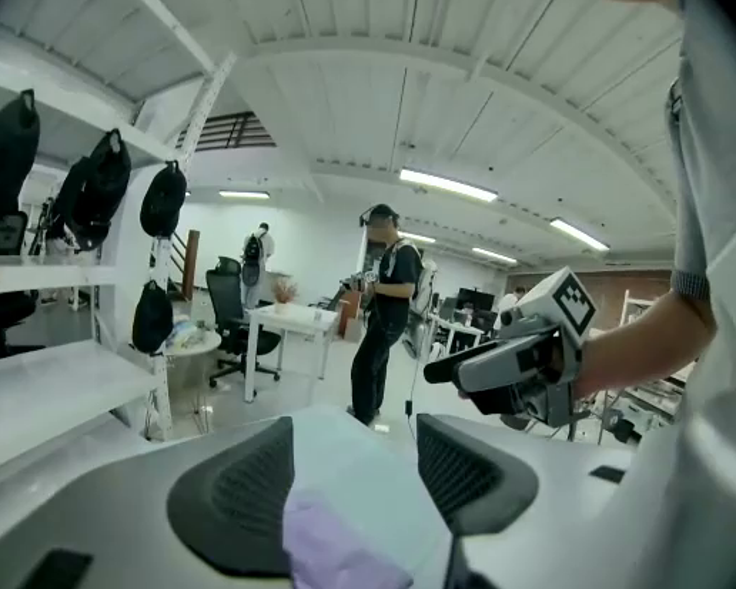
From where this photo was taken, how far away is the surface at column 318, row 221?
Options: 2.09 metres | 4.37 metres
4.37 metres
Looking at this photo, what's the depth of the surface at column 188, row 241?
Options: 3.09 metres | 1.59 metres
3.09 metres
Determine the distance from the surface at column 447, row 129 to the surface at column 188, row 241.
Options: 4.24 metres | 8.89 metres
4.24 metres
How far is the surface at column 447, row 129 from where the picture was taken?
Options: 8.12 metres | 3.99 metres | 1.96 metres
1.96 metres
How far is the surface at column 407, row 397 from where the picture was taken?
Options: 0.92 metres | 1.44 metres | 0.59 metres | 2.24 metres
2.24 metres
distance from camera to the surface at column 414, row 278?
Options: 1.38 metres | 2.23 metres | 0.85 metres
1.38 metres
